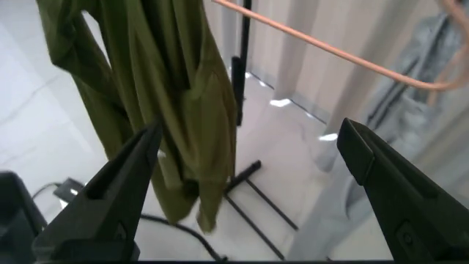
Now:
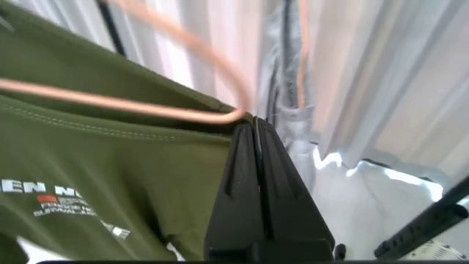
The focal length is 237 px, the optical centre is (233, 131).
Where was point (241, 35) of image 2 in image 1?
[349, 29]
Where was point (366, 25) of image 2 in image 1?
out of view
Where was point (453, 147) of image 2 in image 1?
out of view
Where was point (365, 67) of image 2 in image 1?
out of view
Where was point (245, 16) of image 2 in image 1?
[361, 10]
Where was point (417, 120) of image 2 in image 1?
out of view
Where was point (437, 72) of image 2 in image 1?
out of view
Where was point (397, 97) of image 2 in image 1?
out of view
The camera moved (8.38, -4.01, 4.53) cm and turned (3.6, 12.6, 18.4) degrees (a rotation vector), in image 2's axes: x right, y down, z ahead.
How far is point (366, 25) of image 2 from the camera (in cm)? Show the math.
In image 1: out of view, so can't triangulate
Estimated depth ≈ 83.0 cm
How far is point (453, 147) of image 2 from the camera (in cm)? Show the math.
In image 1: out of view, so can't triangulate
Estimated depth ≈ 105.8 cm
